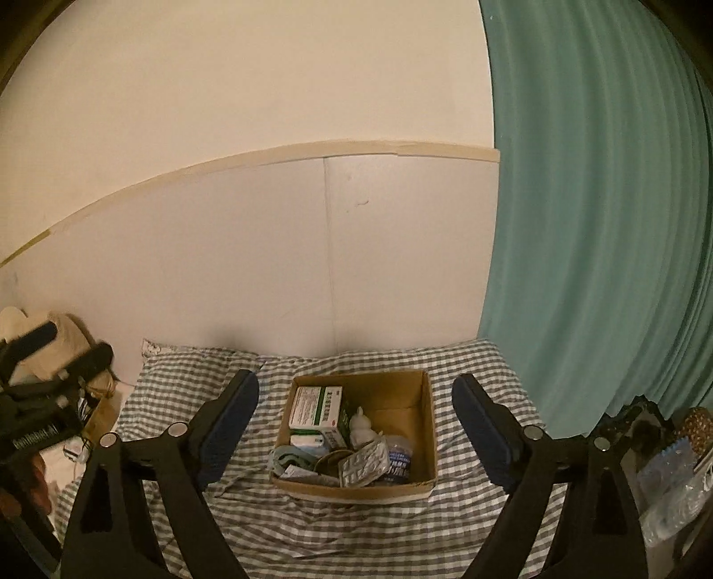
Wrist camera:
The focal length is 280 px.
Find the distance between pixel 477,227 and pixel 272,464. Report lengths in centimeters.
~52.0 cm
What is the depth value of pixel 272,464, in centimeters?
~29.0 cm
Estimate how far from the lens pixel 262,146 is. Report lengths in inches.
~16.1 in
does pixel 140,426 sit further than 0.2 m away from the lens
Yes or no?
yes
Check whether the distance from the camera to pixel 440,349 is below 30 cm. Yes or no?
no
